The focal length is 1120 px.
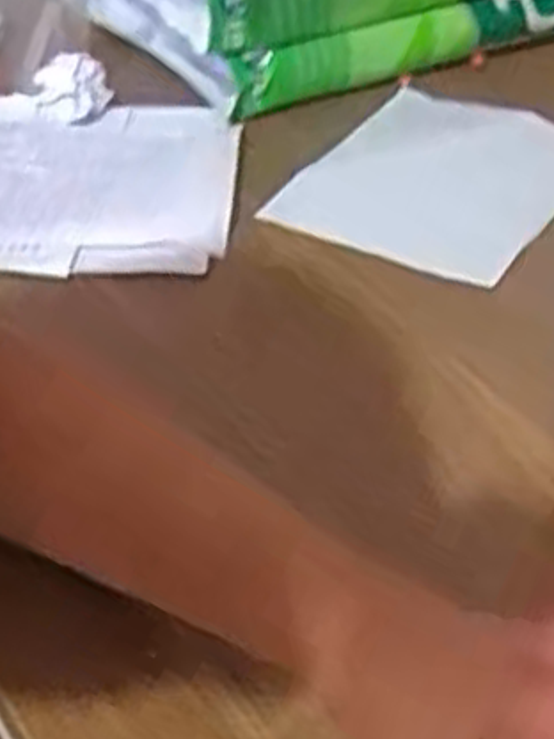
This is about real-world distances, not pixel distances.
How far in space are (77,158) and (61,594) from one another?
33.9cm

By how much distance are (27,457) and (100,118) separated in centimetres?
38.2

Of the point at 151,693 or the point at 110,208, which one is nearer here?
the point at 151,693

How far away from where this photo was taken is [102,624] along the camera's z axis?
0.421 m

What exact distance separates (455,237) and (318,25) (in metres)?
0.153

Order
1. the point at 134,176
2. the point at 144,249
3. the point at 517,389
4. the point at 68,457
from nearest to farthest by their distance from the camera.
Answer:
1. the point at 68,457
2. the point at 517,389
3. the point at 144,249
4. the point at 134,176

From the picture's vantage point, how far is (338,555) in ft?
1.066

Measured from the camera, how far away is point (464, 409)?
53.3 centimetres

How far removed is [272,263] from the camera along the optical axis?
0.617 meters

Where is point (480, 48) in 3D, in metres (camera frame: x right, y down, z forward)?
(0.148, -0.231, 0.822)

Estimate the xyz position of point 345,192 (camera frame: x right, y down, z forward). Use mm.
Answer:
(44, -111, 720)

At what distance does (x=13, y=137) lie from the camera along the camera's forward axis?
710mm

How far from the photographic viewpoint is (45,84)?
72.8 cm

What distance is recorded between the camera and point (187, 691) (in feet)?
1.326

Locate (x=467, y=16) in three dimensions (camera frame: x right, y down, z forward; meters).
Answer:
(0.134, -0.244, 0.794)

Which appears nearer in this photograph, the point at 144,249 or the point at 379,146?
the point at 144,249

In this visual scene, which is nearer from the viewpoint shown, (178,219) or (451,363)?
(451,363)

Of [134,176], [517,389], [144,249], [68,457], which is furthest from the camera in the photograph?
[134,176]

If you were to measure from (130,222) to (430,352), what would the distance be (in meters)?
0.183

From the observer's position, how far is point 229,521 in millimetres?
343

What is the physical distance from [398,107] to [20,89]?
0.814 feet

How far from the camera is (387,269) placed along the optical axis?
2.024ft

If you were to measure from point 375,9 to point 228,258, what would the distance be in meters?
0.220
